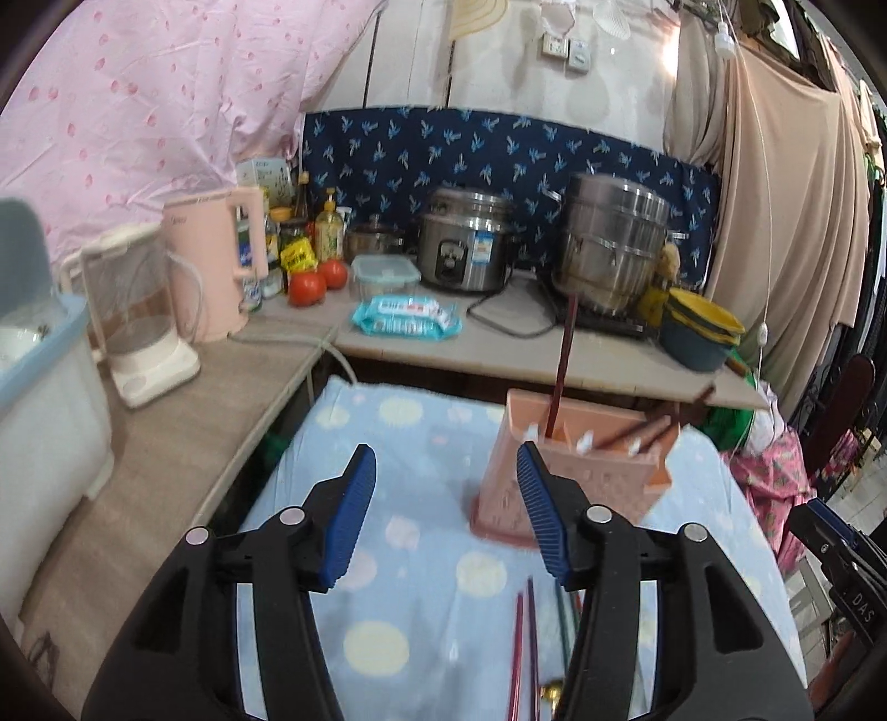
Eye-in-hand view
> The rice cooker width (mm)?
242 mm
> So which is further, the pink perforated utensil holder or the rice cooker?
The rice cooker
